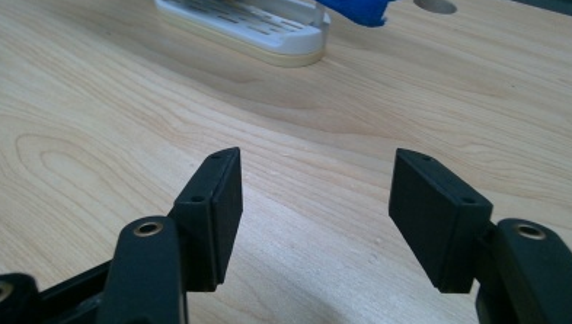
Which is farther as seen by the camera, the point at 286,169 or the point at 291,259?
the point at 286,169

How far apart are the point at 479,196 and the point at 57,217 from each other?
17.1cm

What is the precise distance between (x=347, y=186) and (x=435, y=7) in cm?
29.2

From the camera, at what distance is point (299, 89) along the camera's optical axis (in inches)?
8.91

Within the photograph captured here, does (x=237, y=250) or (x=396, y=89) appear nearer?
(x=237, y=250)

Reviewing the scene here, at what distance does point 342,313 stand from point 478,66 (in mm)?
249

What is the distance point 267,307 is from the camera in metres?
0.13

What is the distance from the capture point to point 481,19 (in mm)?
338

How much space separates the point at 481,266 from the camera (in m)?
0.07

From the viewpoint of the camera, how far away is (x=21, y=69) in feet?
0.72

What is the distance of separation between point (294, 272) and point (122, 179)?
10.1 cm

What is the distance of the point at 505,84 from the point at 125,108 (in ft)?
0.94

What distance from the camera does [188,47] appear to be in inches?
9.98

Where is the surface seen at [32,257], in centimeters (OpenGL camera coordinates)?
(-10.8, -4.1, -13.6)

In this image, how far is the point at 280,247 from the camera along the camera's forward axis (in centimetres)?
14.6

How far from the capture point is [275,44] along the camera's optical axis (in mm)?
233

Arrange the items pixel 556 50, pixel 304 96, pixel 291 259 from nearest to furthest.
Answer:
pixel 291 259, pixel 304 96, pixel 556 50

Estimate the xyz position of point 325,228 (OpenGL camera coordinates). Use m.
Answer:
(0.019, -0.033, -0.154)

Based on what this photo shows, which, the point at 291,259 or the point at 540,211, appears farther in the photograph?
the point at 540,211

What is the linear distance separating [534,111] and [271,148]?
8.00 inches

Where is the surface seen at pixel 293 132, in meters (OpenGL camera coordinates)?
(0.005, 0.018, -0.196)

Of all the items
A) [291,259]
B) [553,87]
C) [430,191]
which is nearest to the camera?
[430,191]

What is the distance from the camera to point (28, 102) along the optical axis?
0.654 feet
